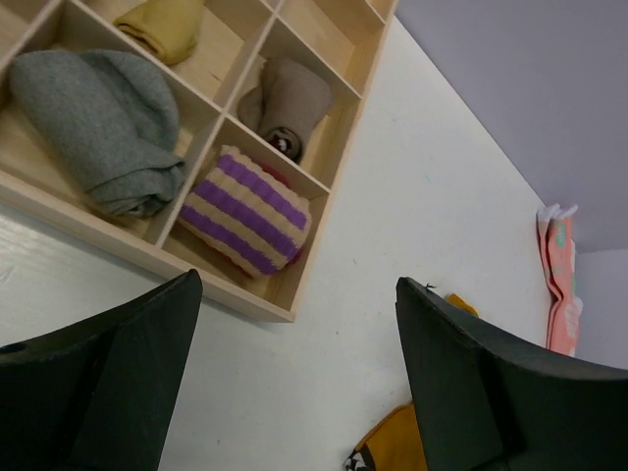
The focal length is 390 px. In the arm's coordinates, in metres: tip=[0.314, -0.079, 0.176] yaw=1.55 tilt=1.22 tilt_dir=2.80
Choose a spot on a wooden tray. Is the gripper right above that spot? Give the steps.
Wooden tray: at (335, 36)
Spot straight below the gripper: (155, 299)
Offset right in the picture ~ 0.158 m
Offset up in the picture ~ 0.294 m
Picture right, in the arm's axes = (cos(yaw), sin(yaw)) = (cos(1.55), sin(1.55)) = (0.021, 1.000)
Picture up, in the arm's axes = (-sin(yaw), cos(yaw)) = (-1.000, 0.021)
Move = offset right * picture right + offset up * picture up = 0.158 * (0.021, 1.000) + 0.294 * (-1.000, 0.021) = (-0.291, 0.164) m
Target = tip + move = (0.314, -0.079) + (-0.291, 0.164) = (0.023, 0.085) m
Distance to move = sqrt((-0.291)**2 + 0.164**2) = 0.334 m
Lined up (within 0.02 m)? 0.334 >= 0.02, so no
